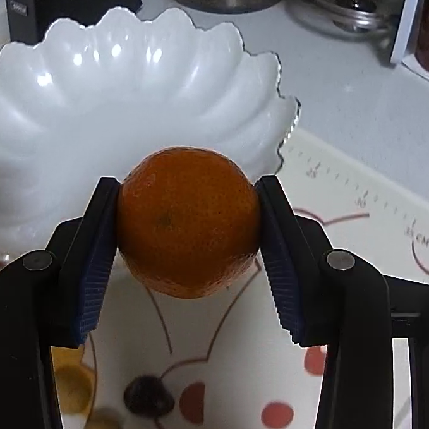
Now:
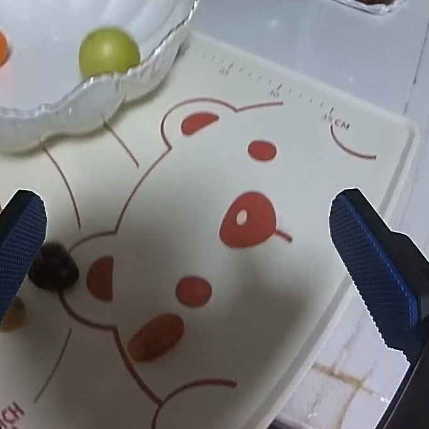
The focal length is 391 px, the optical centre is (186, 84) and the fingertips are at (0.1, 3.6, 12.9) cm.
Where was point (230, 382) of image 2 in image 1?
out of view
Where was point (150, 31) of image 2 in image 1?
[239, 122]
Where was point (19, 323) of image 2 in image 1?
out of view
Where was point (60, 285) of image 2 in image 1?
[156, 414]
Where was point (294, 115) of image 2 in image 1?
[378, 229]
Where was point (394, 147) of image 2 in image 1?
out of view
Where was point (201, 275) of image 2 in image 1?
[285, 400]
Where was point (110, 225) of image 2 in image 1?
[202, 352]
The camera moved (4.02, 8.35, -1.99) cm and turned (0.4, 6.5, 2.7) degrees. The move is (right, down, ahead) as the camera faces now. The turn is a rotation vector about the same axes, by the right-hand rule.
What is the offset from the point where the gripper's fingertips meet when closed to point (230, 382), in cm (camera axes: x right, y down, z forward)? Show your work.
In image 1: out of view, so can't triangulate
Depth by eye: about 14.6 cm
Right of the camera: about 2.1 cm
Down from the camera: about 14.3 cm
From the fingertips = (right, down, depth) - fingertips = (2.1, 14.3, 14.6) - (0.1, 3.6, 12.9) = (2.0, 10.7, 1.7) cm
Is that point where the fingertips would close? no
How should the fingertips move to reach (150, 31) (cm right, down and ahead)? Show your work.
In image 1: (239, 122)
Lens distortion: small
Corrected for the turn = (239, 122) rotated by (-0.4, -6.5, -2.7) degrees = (196, 123)
Disparity in y = 123 - 31 = 92 px
Pixels from centre = 123 - 84 = 39 px
Depth = (focal length * move down - pixels from centre * move ahead) / disparity = (391 * 8.35 - 39 * (-1.99)) / 92 = (3264.85 - (-77.61)) / 92 = 3342.46 / 92 = 36.3 cm
Right of the camera = (x - centre x) * depth / focal length = (150 - 186) * 36.3 / 391 = -3.3 cm
Down from the camera = (y - centre y) * depth / focal length = (31 - 84) * 36.3 / 391 = -4.9 cm
From the fingertips = (right, down, depth) - fingertips = (-3.3, -4.9, 36.3) - (0.1, 3.6, 12.9) = (-3.4, -8.5, 23.4) cm
Is that point where the fingertips would close? no
